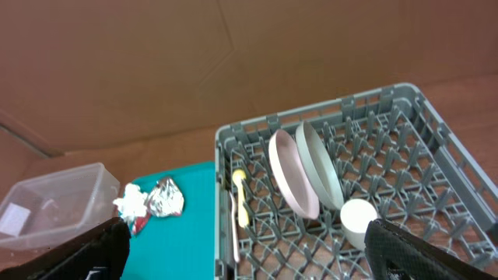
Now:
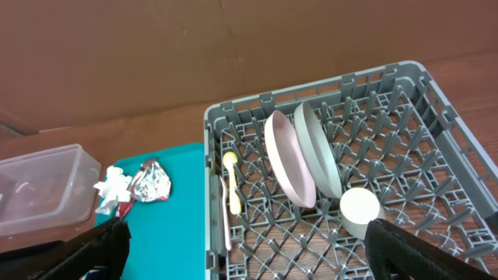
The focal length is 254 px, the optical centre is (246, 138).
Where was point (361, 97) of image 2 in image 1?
[361, 118]
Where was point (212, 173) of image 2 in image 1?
[222, 188]
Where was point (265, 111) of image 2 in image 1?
[272, 132]
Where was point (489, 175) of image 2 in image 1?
[484, 187]
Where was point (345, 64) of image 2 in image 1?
[346, 90]
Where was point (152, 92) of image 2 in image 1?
[169, 115]
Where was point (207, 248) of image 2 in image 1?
[216, 257]
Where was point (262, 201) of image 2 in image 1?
[269, 216]
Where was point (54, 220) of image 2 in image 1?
[76, 233]
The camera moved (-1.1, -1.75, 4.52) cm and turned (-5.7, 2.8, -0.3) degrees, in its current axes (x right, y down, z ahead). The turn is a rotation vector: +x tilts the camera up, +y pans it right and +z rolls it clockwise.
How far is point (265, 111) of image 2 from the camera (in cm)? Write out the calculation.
Same point in image 1: (272, 132)
Lens distortion: small
Without the rotation = (272, 132) rotated by (5.7, -2.8, 0.3) degrees = (260, 107)
Parallax in x = 260 - 265 = -5 px, too small to triangulate
Estimated depth ~ 61.6 cm
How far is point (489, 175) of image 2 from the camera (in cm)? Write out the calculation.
Same point in image 1: (484, 187)
Lens distortion: small
Without the rotation = (484, 187) rotated by (5.7, -2.8, 0.3) degrees = (458, 161)
Parallax in x = 458 - 489 = -31 px
Pixels from centre = 458 - 246 = 212 px
Depth = (focal length * move right - pixels from centre * move ahead) / parallax = (254 * (-1.1) - 212 * 4.52) / (-31) = (-279.4 - 958.24) / (-31) = -1237.64 / (-31) = 39.9 cm
